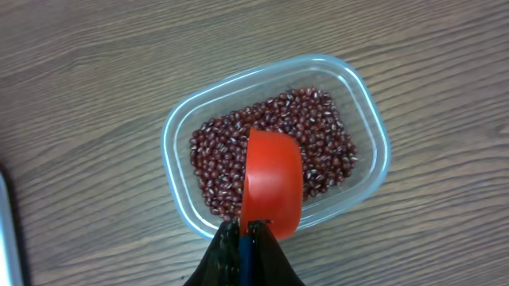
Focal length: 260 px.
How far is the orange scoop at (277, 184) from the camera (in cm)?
13.0
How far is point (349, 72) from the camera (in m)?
0.190
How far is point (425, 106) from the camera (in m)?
0.257
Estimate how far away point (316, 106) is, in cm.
22.4
